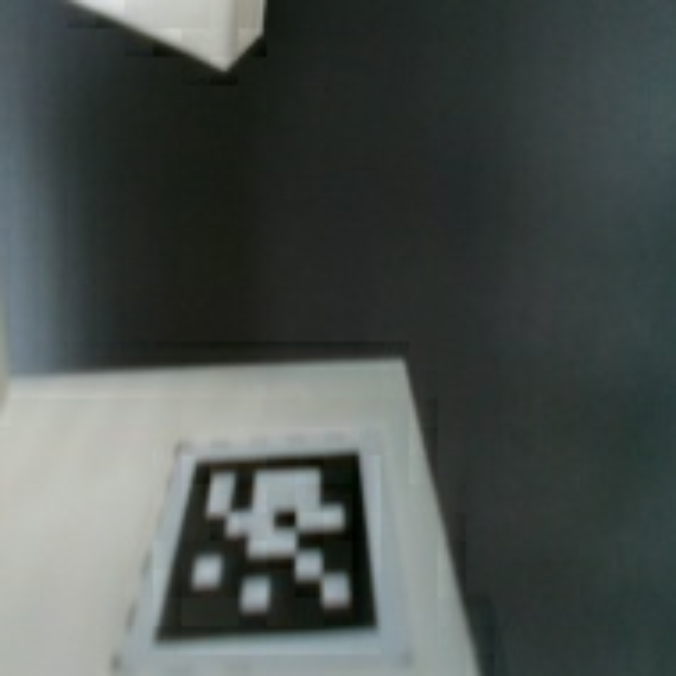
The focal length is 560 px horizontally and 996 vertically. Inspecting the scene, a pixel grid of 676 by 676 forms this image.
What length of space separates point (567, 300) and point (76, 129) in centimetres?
11.0

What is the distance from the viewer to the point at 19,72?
0.379 feet

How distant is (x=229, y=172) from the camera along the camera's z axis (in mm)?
121

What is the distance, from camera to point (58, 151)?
0.119 m

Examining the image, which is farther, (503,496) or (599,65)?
(503,496)

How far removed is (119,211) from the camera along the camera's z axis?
0.400ft

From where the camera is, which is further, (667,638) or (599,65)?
(667,638)

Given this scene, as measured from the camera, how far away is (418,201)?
0.404 feet

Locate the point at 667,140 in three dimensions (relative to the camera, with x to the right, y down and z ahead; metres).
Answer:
(0.070, -0.024, 0.122)

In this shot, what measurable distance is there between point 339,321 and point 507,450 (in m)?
0.044

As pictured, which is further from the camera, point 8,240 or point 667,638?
point 667,638

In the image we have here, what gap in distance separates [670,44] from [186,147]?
102 mm

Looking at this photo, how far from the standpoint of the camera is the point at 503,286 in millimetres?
128

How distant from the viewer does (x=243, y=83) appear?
0.384ft

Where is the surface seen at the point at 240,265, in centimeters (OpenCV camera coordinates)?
(-2.2, -0.9, 12.5)

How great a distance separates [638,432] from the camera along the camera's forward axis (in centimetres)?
13.6

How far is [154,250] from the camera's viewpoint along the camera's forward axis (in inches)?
4.87

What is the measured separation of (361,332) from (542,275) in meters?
0.041

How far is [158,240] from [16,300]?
33mm

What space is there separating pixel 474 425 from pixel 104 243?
88 mm

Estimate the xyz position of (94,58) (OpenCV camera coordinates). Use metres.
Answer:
(-0.050, -0.032, 0.115)
